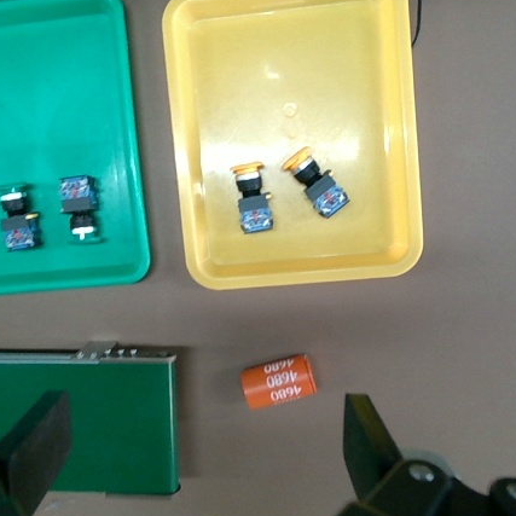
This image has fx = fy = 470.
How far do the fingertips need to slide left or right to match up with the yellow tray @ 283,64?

right: 61 millimeters

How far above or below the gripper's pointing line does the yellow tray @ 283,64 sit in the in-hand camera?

up: 210 millimeters

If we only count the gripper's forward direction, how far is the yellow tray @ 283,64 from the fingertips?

393 millimeters

